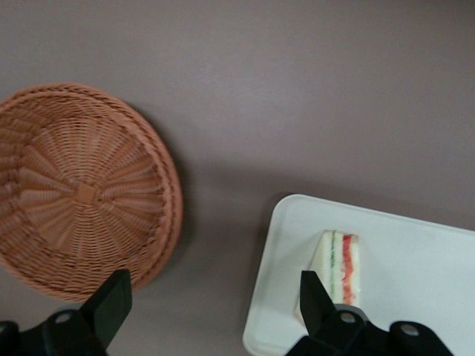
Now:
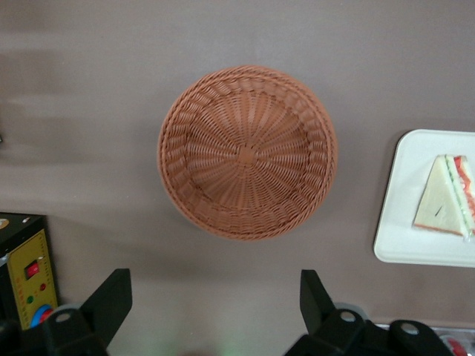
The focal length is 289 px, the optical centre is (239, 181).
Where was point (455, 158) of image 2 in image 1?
[345, 236]
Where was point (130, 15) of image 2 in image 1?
out of view
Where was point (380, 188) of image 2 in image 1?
[254, 260]
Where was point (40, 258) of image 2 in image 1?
out of view
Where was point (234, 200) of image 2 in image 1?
[72, 246]
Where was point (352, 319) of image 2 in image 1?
on the gripper
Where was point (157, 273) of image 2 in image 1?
out of view
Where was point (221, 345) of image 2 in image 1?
out of view
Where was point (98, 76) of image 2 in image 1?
out of view
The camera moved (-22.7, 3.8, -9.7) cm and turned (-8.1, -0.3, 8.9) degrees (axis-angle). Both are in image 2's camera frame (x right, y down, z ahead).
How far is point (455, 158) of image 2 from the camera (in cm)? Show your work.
Match in image 1: (345, 236)
Lens distortion: small
Without the rotation = (345, 236) rotated by (8.1, 0.3, -8.9) degrees = (349, 178)
Shift in x = 349 - 455 = -106 px
Pixels from centre = 349 - 239 = 110 px
Depth = (focal length * move right - pixels from centre * move ahead) / shift = (289 * (-22.7) - 110 * (-9.7)) / (-106) = (-6560.3 - (-1067)) / (-106) = -5493.3 / (-106) = 51.8 cm
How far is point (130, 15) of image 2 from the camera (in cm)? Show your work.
Match in image 1: out of view, so can't triangulate
Depth ≈ 45.9 cm
